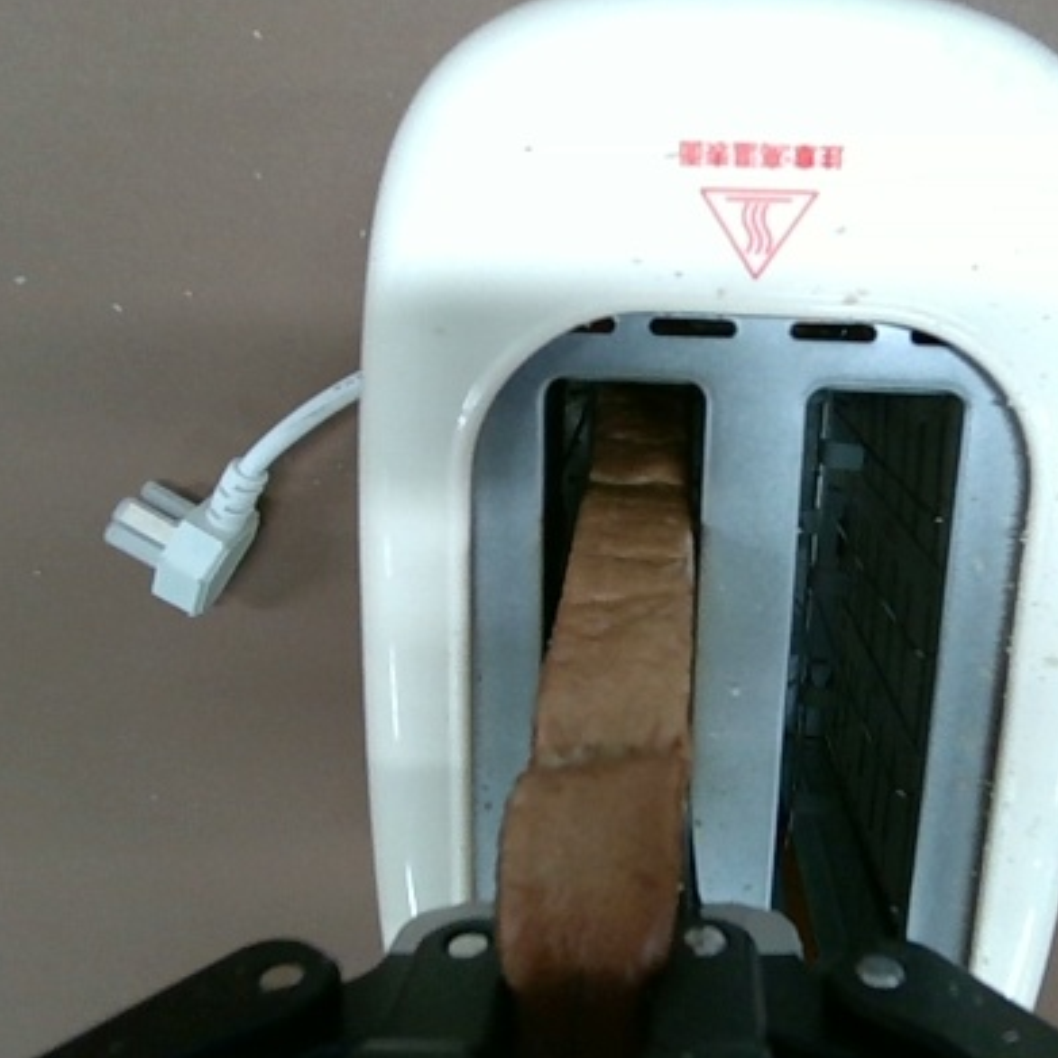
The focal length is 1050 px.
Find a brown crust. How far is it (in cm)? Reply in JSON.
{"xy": [610, 726], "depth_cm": 12.0}
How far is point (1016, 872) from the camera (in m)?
0.185
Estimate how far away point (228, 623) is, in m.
0.340
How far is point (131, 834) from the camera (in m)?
0.358
